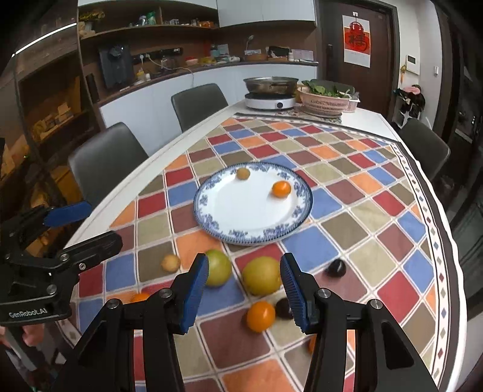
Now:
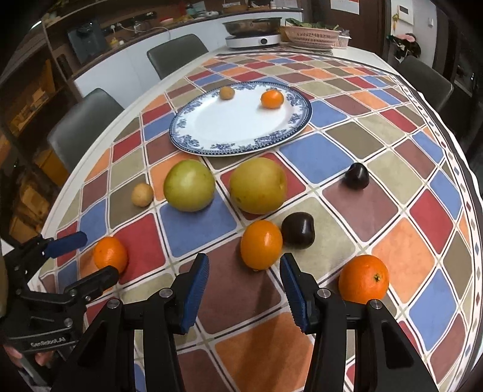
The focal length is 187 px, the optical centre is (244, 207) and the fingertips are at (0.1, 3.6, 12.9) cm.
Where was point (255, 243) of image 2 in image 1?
[257, 316]
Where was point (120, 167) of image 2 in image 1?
[146, 226]
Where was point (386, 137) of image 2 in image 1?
[372, 225]
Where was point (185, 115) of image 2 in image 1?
[206, 191]
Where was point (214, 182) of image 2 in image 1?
[230, 266]
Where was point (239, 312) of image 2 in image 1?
[241, 357]
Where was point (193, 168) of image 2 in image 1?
[216, 258]
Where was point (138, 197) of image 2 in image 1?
[169, 266]
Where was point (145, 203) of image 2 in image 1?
[173, 270]
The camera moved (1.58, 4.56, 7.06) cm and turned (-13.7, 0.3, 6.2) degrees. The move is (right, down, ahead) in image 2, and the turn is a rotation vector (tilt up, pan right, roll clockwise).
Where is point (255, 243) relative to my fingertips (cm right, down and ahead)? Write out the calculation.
In image 1: (257, 316)
Lens distortion: too large to triangulate
Estimated depth ≈ 12.8 cm
Right of the camera = (x − centre x) × depth ÷ focal length = (255 − 244) × 12.8 ÷ 187 = 0.8 cm
Down from the camera = (y − centre y) × depth ÷ focal length = (243 − 207) × 12.8 ÷ 187 = 2.5 cm
From the fingertips = (right, down, depth) − fingertips = (0.8, 2.5, 12.8) − (0.1, 3.6, 12.9) = (0.7, -1.1, -0.1) cm
Between the fingers? maybe
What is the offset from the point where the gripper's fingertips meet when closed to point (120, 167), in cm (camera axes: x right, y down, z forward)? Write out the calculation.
In image 1: (146, 226)
Lens distortion: too large to triangulate
Estimated depth ≈ 25.2 cm
Right of the camera ≈ -20.3 cm
Down from the camera ≈ -6.6 cm
From the fingertips = (right, down, depth) − fingertips = (-20.3, -6.6, 25.2) − (0.1, 3.6, 12.9) = (-20.4, -10.2, 12.3) cm
Between the fingers? no
